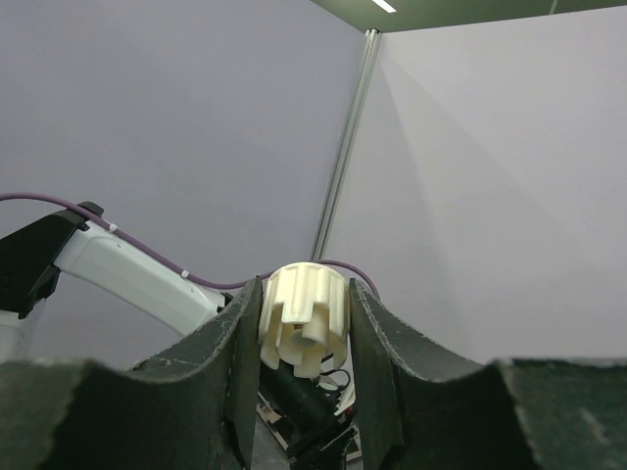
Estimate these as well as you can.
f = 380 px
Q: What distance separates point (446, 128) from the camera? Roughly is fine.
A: I'd say 33in.
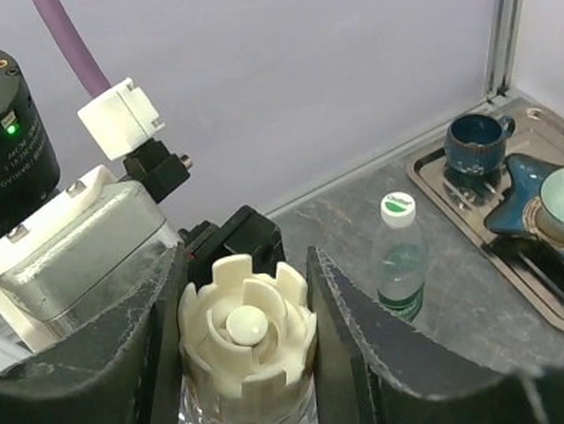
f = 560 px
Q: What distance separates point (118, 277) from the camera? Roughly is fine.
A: I'd say 6in.
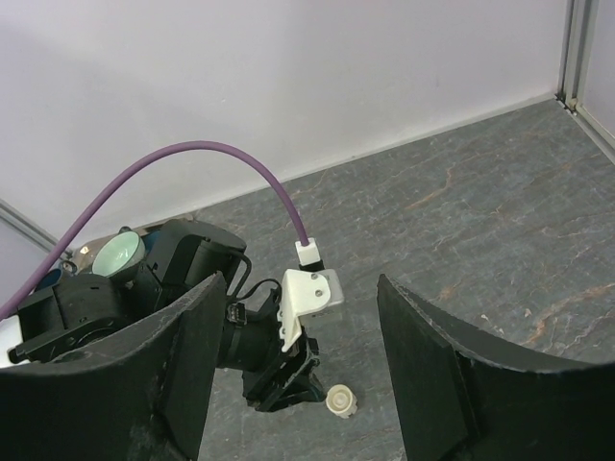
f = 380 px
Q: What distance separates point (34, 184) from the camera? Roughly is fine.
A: I'd say 33in.
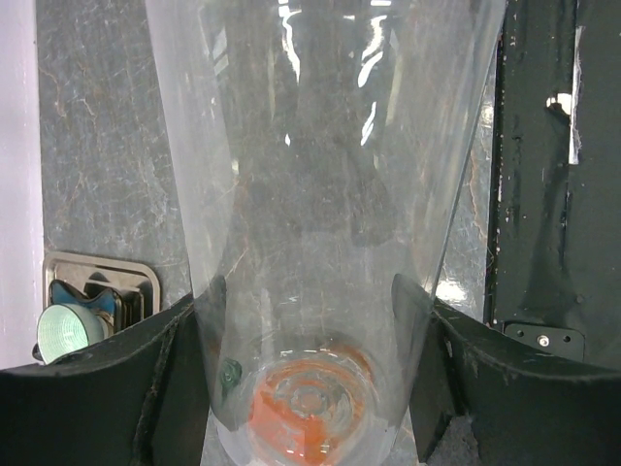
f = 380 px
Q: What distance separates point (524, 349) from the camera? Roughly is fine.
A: I'd say 3in.
